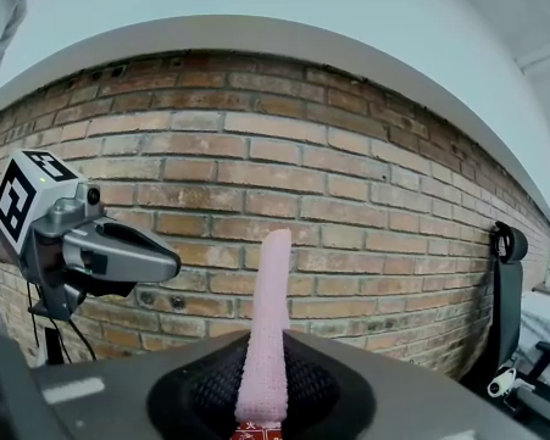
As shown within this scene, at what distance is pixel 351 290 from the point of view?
0.424 m

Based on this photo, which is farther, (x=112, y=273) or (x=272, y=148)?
(x=272, y=148)

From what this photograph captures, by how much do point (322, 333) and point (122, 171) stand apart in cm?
62.8

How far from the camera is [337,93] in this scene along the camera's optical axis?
1.426 feet

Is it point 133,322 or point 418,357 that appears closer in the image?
point 133,322

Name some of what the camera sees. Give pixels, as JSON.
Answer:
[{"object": "cloth", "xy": [271, 302]}]

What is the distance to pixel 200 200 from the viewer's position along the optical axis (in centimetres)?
37.5

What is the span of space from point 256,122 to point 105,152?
0.373m

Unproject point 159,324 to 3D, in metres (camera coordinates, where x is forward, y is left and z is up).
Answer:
(0.348, 0.276, -0.244)

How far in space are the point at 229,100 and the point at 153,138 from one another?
0.196 meters

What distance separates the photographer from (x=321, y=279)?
1.351 feet

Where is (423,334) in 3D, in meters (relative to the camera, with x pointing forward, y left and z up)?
(0.468, -0.527, -0.382)

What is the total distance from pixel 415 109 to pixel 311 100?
373mm

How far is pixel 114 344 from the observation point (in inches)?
12.66

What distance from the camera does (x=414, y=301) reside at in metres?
0.459

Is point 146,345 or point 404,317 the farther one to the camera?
point 404,317

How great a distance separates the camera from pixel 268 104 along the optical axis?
40.5cm

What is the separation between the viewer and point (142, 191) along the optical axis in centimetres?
35.5
